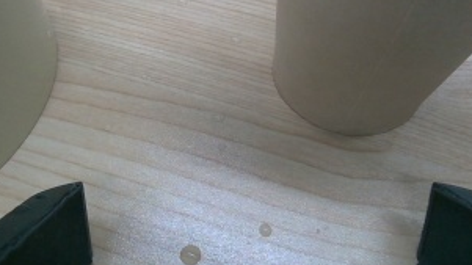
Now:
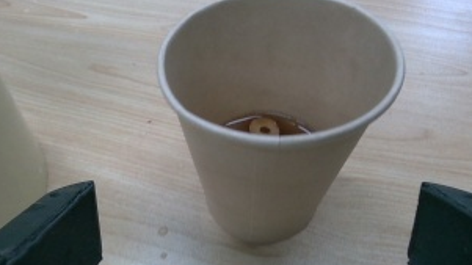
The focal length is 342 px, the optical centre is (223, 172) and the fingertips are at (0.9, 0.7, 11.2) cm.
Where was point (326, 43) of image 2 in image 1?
out of view
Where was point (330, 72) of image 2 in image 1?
out of view
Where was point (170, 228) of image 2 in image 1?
[228, 113]
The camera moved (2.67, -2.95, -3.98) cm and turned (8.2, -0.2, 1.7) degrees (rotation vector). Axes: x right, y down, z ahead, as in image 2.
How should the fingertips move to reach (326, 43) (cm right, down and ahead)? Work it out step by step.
In image 1: out of view, so can't triangulate
Depth by eye: about 13.1 cm
Right of the camera = (x - centre x) * depth / focal length = (326 - 223) * 13.1 / 342 = 3.9 cm
Down from the camera = (y - centre y) * depth / focal length = (43 - 172) * 13.1 / 342 = -4.9 cm
Offset = (right, down, depth) - fingertips = (3.9, -4.9, 13.1) - (0.9, 0.7, 11.2) = (3.0, -5.6, 1.9) cm
Would closing now pinch that exact spot? no
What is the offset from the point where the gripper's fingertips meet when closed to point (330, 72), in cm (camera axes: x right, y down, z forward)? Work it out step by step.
In image 1: out of view, so can't triangulate
Depth by eye: about 13.8 cm
Right of the camera = (x - centre x) * depth / focal length = (330 - 223) * 13.8 / 342 = 4.3 cm
Down from the camera = (y - centre y) * depth / focal length = (72 - 172) * 13.8 / 342 = -4.0 cm
Offset = (right, down, depth) - fingertips = (4.3, -4.0, 13.8) - (0.9, 0.7, 11.2) = (3.4, -4.7, 2.6) cm
Would closing now pinch that exact spot? no
